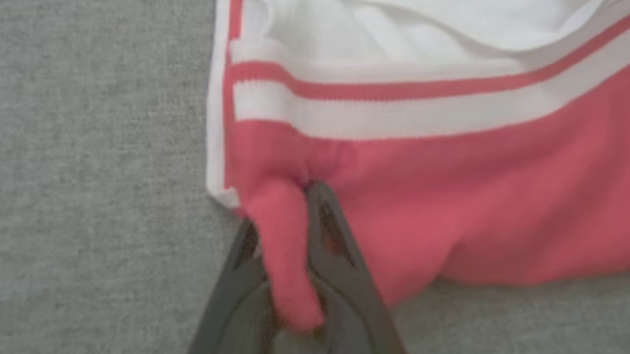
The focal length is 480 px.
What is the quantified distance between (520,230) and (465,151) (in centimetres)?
2.1

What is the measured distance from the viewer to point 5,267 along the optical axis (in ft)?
0.308

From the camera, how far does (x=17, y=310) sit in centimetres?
9.2

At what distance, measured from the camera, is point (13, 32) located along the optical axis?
0.379 feet

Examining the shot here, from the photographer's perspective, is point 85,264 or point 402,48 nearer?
point 85,264

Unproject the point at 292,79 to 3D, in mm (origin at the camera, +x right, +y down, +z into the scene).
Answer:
(-5, -22, 104)

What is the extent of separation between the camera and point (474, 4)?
128 mm

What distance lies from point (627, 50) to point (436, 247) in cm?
8.5

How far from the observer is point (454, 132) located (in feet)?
0.366

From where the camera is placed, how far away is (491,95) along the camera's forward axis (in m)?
0.118

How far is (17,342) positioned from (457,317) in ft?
0.301

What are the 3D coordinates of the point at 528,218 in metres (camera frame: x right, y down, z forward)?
(0.048, 0.009, 0.109)

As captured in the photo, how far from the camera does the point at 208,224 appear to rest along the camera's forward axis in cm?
10.6

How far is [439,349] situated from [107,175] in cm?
8.3

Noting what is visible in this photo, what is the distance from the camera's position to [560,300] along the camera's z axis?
0.381 feet

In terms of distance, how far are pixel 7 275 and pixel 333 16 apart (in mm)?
93

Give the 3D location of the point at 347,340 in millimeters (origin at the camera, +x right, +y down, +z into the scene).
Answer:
(5, 24, 70)

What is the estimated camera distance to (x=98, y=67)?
116mm

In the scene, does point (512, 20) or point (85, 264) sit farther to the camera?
point (512, 20)

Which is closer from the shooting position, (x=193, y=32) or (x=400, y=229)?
(x=400, y=229)
